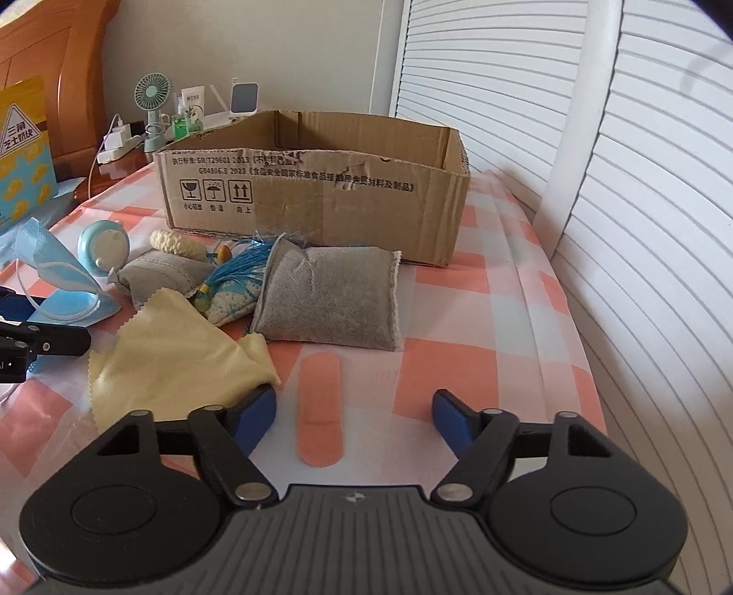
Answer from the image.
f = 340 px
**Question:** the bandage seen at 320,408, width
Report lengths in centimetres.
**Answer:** 2.2 cm

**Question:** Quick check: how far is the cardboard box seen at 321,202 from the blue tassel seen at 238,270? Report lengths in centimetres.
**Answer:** 7.9 cm

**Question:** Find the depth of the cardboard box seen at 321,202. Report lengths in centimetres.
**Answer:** 23.6 cm

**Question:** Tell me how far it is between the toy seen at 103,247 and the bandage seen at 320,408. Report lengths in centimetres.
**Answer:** 20.2 cm

